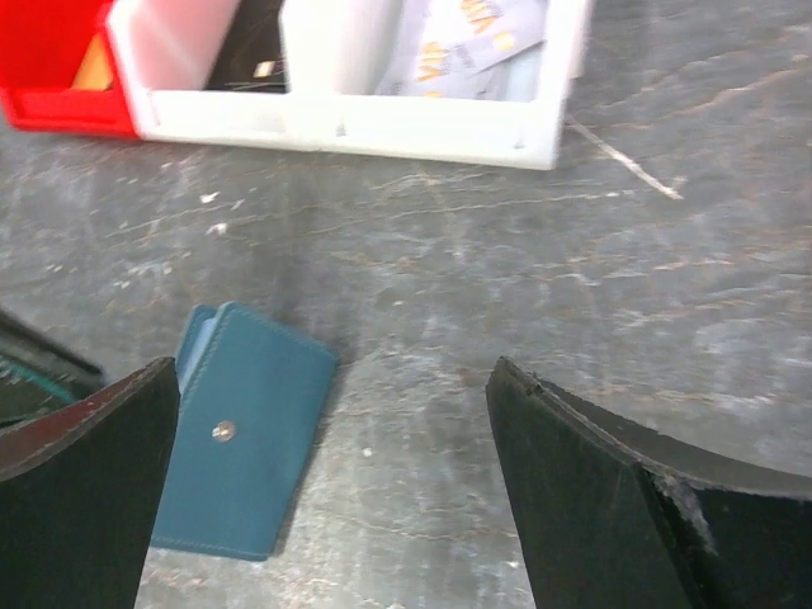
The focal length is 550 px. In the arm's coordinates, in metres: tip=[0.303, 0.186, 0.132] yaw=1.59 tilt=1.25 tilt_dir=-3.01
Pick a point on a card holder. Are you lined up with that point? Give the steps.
Card holder: at (256, 368)
Spot straight below the gripper: (419, 425)
Gap right in the image ≈ -0.064 m
Gap up in the image ≈ 0.021 m
Image right, in the arm's axes = (cos(yaw), sin(yaw)) = (cos(1.59), sin(1.59)) = (-0.019, 1.000)
Image up, in the arm's axes = (-sin(yaw), cos(yaw)) = (-1.000, -0.019)
Move = gap right × image right + gap up × image up = -0.064 × (-0.019, 1.000) + 0.021 × (-1.000, -0.019) = (-0.020, -0.064) m
New position = tip + move = (0.303, 0.186) + (-0.020, -0.064) = (0.283, 0.122) m
Length of the move = √((-0.020)² + (-0.064)²) = 0.067 m
Lined up (within 0.02 m)? 0.067 ≥ 0.02, so no
